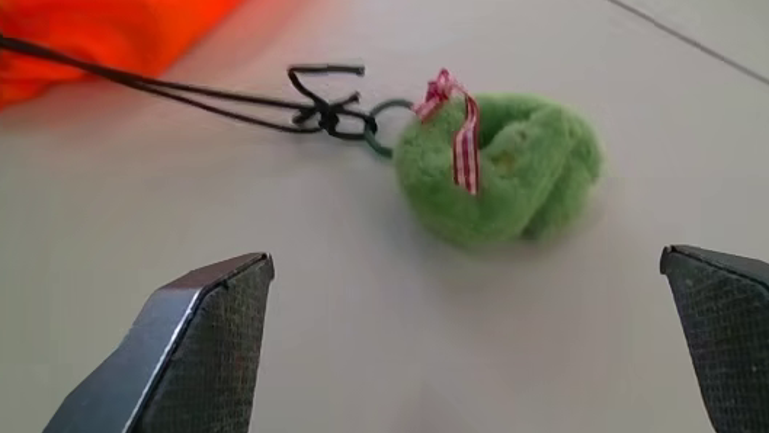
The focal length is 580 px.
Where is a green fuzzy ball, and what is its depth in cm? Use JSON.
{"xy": [540, 151], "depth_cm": 17.8}
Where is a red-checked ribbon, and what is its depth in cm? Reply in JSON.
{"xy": [442, 87], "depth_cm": 19.7}
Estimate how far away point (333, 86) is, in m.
0.231
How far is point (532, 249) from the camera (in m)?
0.184
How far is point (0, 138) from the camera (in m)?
0.201
